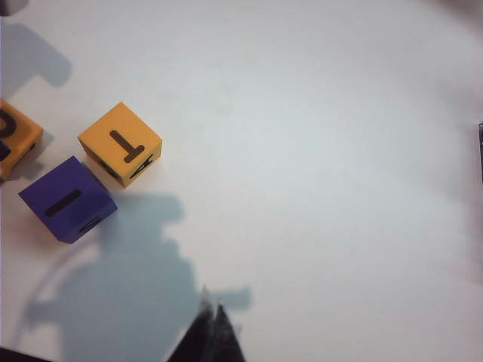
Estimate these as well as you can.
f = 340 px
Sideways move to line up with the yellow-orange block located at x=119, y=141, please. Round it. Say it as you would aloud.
left by eleven centimetres
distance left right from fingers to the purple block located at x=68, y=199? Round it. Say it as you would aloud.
left by fourteen centimetres
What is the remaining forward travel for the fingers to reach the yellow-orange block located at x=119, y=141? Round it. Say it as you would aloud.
twenty-one centimetres
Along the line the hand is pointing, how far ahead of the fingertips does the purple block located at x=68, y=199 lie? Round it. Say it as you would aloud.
seventeen centimetres
